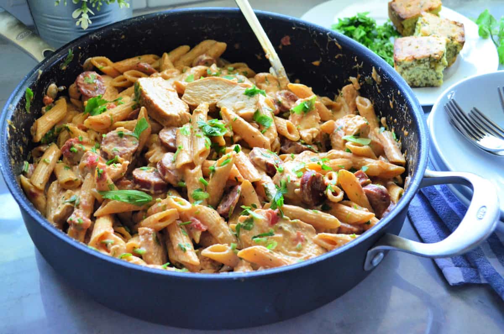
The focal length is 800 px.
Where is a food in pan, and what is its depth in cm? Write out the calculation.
Position in the image: (207, 164)
Endpoints: (32, 152), (401, 176)
Apparent size = sqrt((401 - 32)^2 + (176 - 152)^2) = 370 px
Physical size: about 26.8 cm
Depth = focal length * physical size / apparent size = 800 * 26.8 / 370 = 57.9 cm
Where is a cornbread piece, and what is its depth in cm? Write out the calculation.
Position in the image: (420, 59)
Endpoints: (393, 44), (442, 72)
Apparent size = sqrt((442 - 393)^2 + (72 - 44)^2) = 56 px
Physical size: about 5.0 cm
Depth = focal length * physical size / apparent size = 800 * 5.0 / 56 = 71.4 cm
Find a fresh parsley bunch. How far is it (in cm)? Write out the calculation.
Position in the image: (369, 34)
Endpoints: (338, 19), (393, 47)
Apparent size = sqrt((393 - 338)^2 + (47 - 19)^2) = 62 px
Physical size: about 6.0 cm
Depth = focal length * physical size / apparent size = 800 * 6.0 / 62 = 77.4 cm
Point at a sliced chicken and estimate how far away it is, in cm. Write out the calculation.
Position in the image: (207, 90)
Endpoints: (182, 98), (236, 82)
Apparent size = sqrt((236 - 182)^2 + (98 - 82)^2) = 56 px
Physical size: about 4.4 cm
Depth = focal length * physical size / apparent size = 800 * 4.4 / 56 = 62.9 cm
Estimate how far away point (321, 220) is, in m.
0.548
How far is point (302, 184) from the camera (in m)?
0.559
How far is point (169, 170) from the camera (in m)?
0.568
